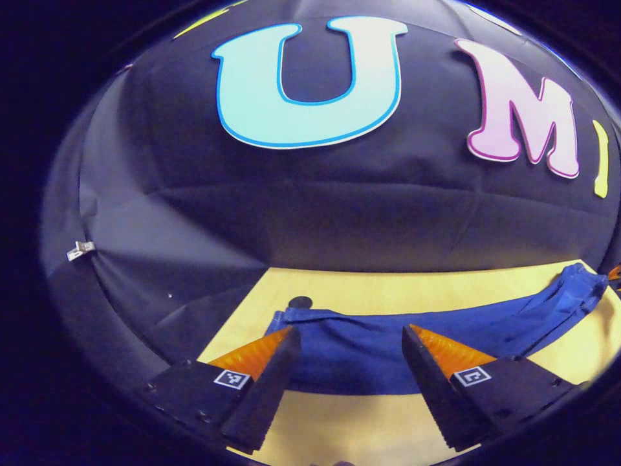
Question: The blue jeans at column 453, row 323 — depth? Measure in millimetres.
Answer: The z-distance from the camera to the blue jeans at column 453, row 323 is 232 millimetres.

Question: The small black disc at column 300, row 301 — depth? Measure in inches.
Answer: The range from the camera to the small black disc at column 300, row 301 is 15 inches.

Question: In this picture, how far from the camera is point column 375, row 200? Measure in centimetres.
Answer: From the viewpoint of this photo, point column 375, row 200 is 32 centimetres away.

